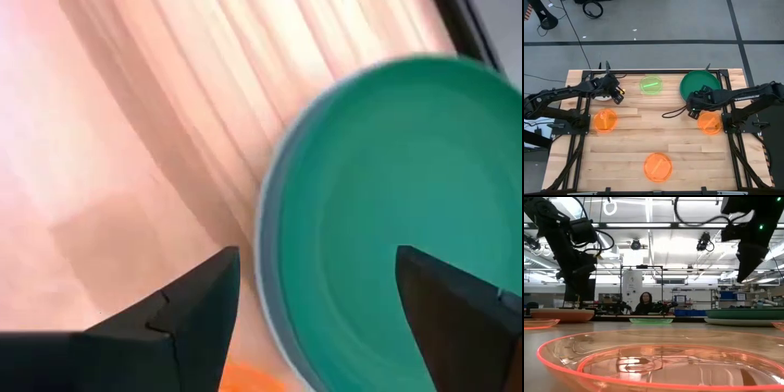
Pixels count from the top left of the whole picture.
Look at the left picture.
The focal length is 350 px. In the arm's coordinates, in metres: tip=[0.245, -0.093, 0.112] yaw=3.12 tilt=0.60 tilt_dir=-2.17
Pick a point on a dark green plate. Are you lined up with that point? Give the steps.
Dark green plate: pixel (435, 196)
Spot straight below the gripper: (239, 250)
Gap right in the image ≈ 0.136 m
Gap up in the image ≈ 0.038 m
Image right, in the arm's axes = (cos(yaw), sin(yaw)) = (cos(3.12), sin(3.12)) = (-1.000, 0.022)
Image up, in the arm's axes = (-sin(yaw), cos(yaw)) = (-0.022, -1.000)
Move = gap right × image right + gap up × image up = 0.136 × (-1.000, 0.022) + 0.038 × (-0.022, -1.000) = (-0.137, -0.035) m
New position = tip + move = (0.245, -0.093) + (-0.137, -0.035) = (0.108, -0.128) m
Distance to move = √((-0.137)² + (-0.035)²) = 0.141 m
Lined up (within 0.02 m)? 0.141 ≥ 0.02, so no
